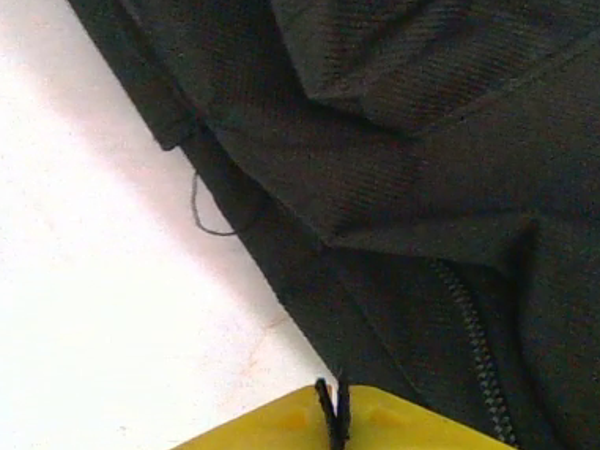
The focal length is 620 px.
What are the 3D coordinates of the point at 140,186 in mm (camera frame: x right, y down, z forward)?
(-40, -10, 158)

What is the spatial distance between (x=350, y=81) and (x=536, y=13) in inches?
1.58

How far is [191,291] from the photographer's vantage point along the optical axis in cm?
15.9

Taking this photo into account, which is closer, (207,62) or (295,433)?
(295,433)

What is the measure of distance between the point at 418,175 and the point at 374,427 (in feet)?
0.24

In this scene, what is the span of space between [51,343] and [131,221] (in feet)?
0.12

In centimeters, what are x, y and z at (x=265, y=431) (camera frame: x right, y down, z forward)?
(-0.4, 2.5, 7.8)

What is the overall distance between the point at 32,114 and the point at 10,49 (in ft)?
0.06

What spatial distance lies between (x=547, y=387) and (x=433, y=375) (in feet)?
0.08

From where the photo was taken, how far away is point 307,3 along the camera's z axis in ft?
0.39

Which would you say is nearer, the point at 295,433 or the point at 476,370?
the point at 295,433

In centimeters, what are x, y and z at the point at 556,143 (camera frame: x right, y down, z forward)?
(5.5, -1.7, 12.9)

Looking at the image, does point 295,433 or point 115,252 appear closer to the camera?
point 295,433

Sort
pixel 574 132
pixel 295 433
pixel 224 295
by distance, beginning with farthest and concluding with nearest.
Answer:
pixel 224 295
pixel 574 132
pixel 295 433

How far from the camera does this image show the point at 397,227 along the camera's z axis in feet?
0.46

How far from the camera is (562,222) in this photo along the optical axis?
0.13m

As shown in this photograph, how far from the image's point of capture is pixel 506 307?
0.14m

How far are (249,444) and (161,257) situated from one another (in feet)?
0.30

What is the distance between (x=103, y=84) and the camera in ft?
0.52

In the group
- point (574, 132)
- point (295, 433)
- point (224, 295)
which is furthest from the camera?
point (224, 295)

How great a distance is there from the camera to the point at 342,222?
0.463 feet

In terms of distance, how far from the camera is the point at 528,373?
143 mm

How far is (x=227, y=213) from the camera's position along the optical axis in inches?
6.13
